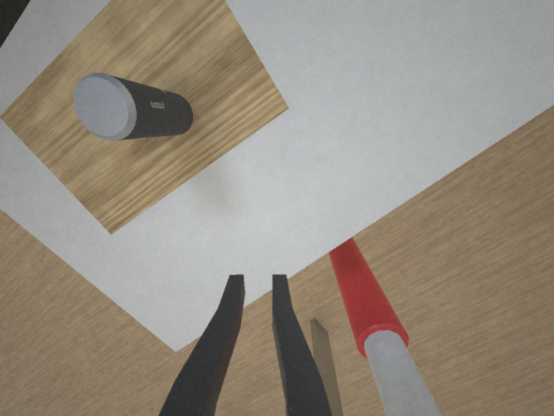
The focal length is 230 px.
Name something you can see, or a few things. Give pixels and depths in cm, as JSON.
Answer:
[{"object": "can", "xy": [129, 108], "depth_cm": 19.4}]

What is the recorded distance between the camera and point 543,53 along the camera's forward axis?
278 mm

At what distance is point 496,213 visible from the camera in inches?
49.49

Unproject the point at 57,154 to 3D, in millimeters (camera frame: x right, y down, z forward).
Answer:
(-325, -79, 348)

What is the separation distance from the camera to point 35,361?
183.3 centimetres

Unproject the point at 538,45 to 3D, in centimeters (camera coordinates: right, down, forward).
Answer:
(30.8, -19.1, 27.6)

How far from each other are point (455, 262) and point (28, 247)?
102.97 inches

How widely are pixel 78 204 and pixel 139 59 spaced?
245 mm

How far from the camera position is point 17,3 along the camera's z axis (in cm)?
55.3

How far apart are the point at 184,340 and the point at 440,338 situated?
178.1 cm

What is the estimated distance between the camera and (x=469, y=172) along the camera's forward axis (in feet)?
3.92

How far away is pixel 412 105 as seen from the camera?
303mm

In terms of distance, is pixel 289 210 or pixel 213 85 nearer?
pixel 213 85

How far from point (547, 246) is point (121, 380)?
302.3 centimetres

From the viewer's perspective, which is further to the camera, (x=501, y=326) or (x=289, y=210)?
(x=501, y=326)

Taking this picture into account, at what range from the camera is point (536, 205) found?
1.23m

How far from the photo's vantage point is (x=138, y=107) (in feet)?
0.66
